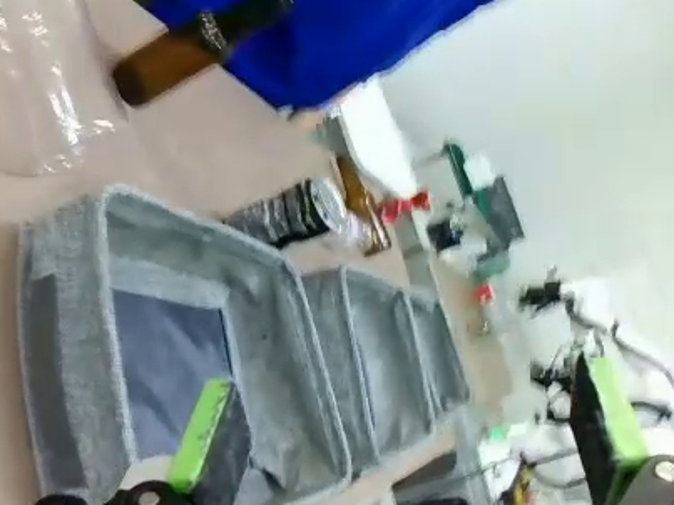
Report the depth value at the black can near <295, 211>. around 2.0 feet
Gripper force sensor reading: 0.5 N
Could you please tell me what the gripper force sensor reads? The gripper force sensor reads 0.5 N.
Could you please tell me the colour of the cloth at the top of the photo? Bright blue.
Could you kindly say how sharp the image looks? Rather blurry overall.
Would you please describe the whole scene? A tilted view shows a pale tabletop with fabric storage bins on it, along with a can, brown bottles and a piece of cloth. Gripper fingers with bright green parts reach in from the bottom edge. Various blurry items and cables are visible in the background, near a pale wall.
